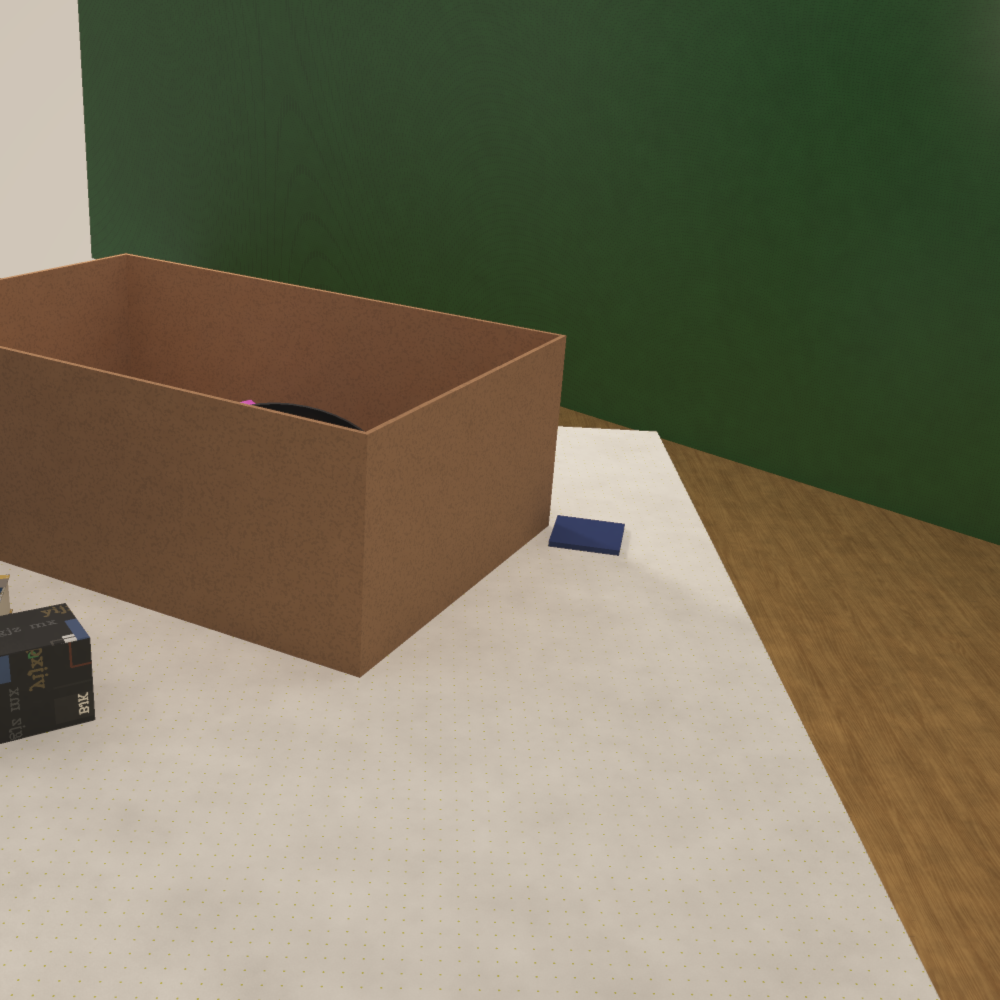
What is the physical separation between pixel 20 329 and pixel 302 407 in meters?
0.354

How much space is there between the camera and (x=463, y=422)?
44.24 inches

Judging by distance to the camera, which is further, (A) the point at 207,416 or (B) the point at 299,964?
(A) the point at 207,416

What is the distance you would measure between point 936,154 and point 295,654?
2937 millimetres

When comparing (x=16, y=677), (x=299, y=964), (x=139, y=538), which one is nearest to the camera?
(x=299, y=964)

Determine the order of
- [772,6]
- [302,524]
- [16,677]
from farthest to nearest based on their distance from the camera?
1. [772,6]
2. [302,524]
3. [16,677]

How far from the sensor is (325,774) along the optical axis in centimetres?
91.8

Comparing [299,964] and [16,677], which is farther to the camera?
[16,677]

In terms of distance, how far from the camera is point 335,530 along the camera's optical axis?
3.322ft

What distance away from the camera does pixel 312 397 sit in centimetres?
147.3

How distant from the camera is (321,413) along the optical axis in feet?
4.378

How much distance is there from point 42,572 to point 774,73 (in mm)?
3091

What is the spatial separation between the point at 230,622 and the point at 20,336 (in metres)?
0.526

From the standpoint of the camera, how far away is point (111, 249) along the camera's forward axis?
617.4 centimetres

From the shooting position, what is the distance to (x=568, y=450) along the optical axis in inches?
64.16

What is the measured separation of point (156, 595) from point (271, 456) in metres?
0.208

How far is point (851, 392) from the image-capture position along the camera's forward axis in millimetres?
3756

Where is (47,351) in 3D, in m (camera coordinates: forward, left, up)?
(1.448, 0.533, 0.175)

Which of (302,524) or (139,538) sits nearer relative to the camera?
(302,524)

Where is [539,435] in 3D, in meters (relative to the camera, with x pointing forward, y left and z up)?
(1.301, -0.042, 0.068)

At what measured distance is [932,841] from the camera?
2.235 metres

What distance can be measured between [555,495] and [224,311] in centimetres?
45.9

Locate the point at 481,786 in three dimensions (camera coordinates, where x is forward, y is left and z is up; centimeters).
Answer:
(91.8, 1.4, -21.4)
